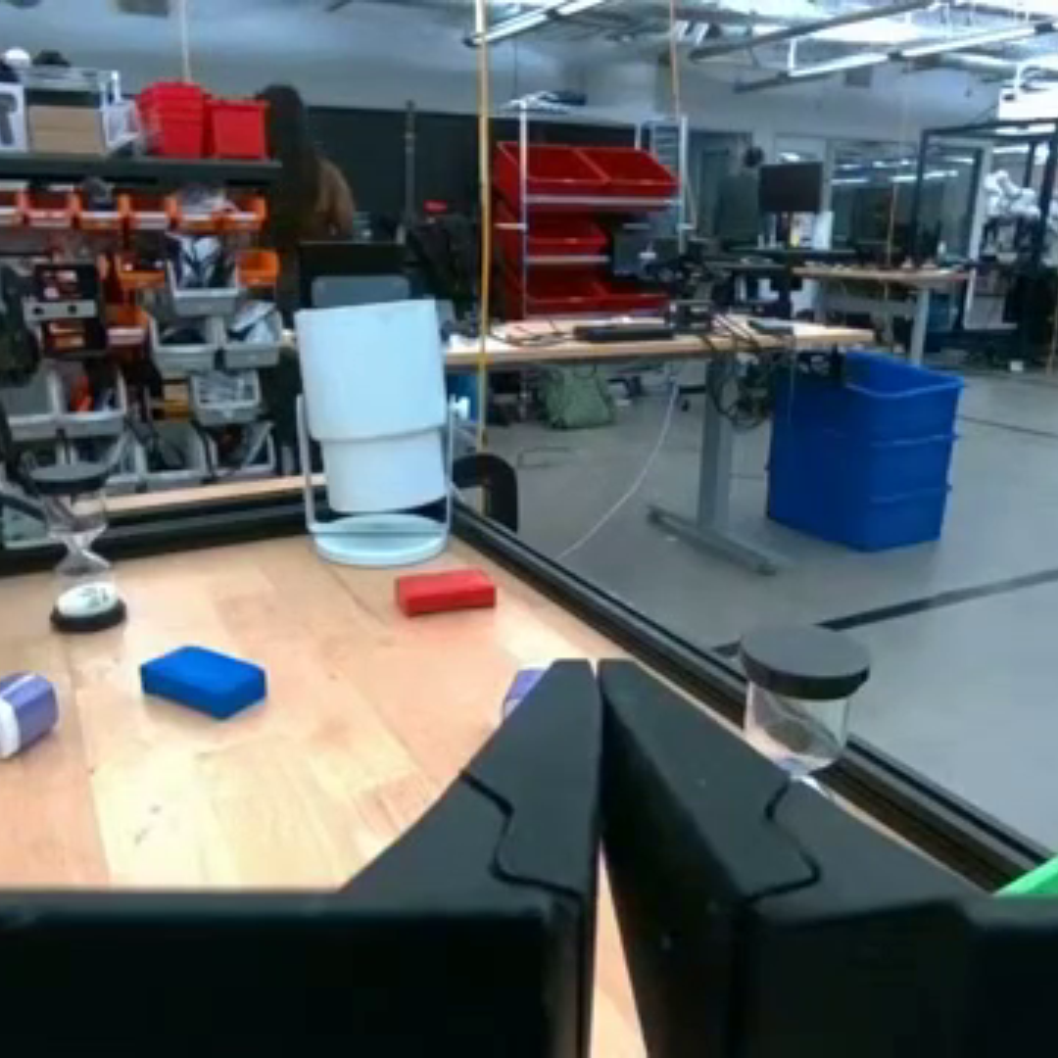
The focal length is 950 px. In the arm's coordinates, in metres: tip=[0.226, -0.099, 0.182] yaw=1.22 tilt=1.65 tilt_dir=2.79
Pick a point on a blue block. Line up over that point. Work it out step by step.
Blue block: pixel (195, 677)
Spot straight below the gripper: below the picture
Gap right in the picture ≈ -0.173 m
Gap up in the picture ≈ 0.363 m
Picture right, in the arm's axes = (cos(yaw), sin(yaw)) = (cos(1.22), sin(1.22)) = (0.344, 0.939)
Picture up, in the arm's axes = (-sin(yaw), cos(yaw)) = (-0.939, 0.344)
Move = gap right × picture right + gap up × picture up = -0.173 × (0.344, 0.939) + 0.363 × (-0.939, 0.344) = (-0.400, -0.038) m
Goal = tip + move = (0.226, -0.099) + (-0.400, -0.038) = (-0.174, -0.137) m
Distance to move = √((-0.400)² + (-0.038)²) = 0.402 m
Lined up already (within 0.02 m)? 0.402 ≥ 0.02, so no
